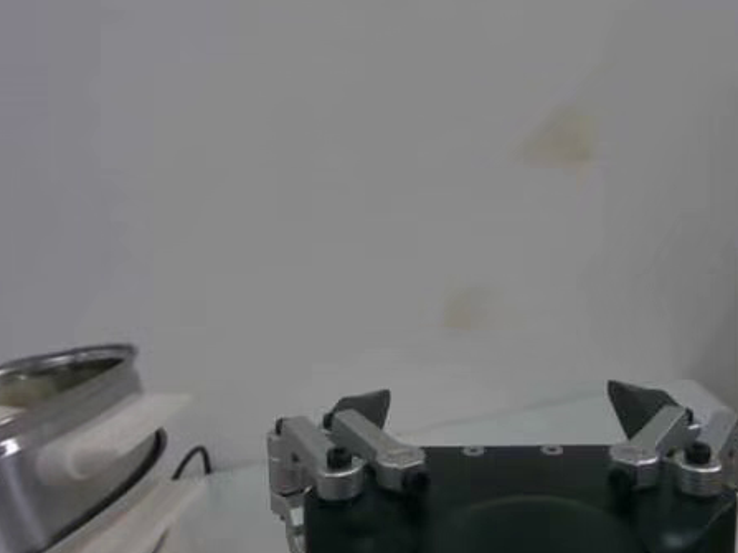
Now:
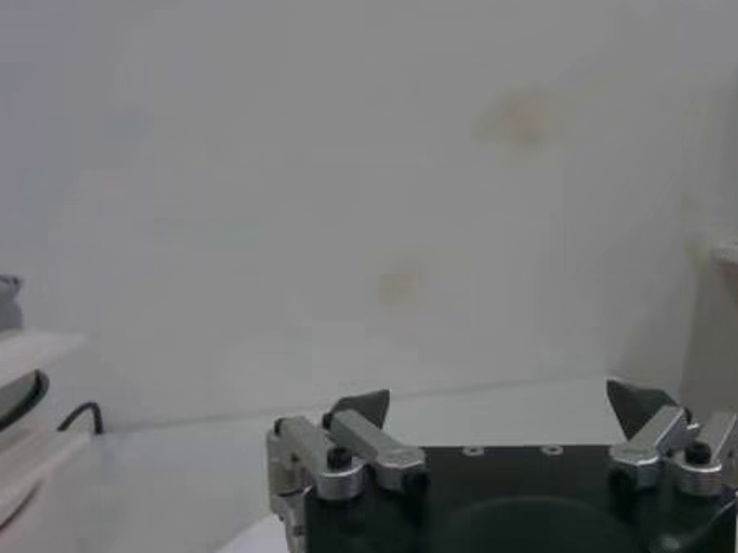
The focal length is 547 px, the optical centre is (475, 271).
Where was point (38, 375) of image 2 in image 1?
[159, 433]
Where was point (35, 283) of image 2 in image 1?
[141, 343]
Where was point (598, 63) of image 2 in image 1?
[637, 70]
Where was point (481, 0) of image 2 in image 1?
[514, 28]
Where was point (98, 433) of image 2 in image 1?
[207, 473]
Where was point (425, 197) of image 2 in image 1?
[480, 224]
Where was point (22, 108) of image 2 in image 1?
[117, 189]
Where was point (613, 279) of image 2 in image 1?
[677, 283]
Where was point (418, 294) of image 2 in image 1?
[484, 318]
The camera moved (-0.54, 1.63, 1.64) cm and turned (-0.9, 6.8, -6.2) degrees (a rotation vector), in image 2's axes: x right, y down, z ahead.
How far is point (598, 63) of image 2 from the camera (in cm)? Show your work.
In image 1: (637, 70)
Lens distortion: small
With the camera's turn undone = (637, 70) rotated by (0.9, -6.8, 6.2) degrees = (590, 81)
Disparity in y = 81 - 63 = 18 px
Pixels from centre = 81 - 271 = -190 px
Depth = (focal length · move down - pixels from centre · move ahead) / disparity = (547 · 1.63 - (-190) · 1.64) / 18 = (891.61 - (-311.6)) / 18 = 1203.21 / 18 = 66.8 cm
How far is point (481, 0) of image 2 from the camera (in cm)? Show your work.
In image 1: (514, 28)
Lens distortion: small
With the camera's turn undone = (514, 28) rotated by (0.9, -6.8, 6.2) degrees = (476, 21)
Disparity in y = 21 - 0 = 21 px
Pixels from centre = 21 - 271 = -250 px
Depth = (focal length · move down - pixels from centre · move ahead) / disparity = (547 · 1.63 - (-250) · 1.64) / 21 = (891.61 - (-410)) / 21 = 1301.61 / 21 = 62.0 cm
